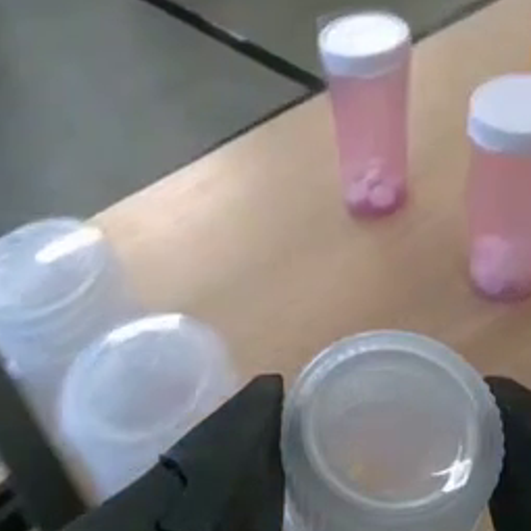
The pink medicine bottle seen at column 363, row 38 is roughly 2 centimeters across.
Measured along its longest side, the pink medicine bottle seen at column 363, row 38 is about 7 centimeters.
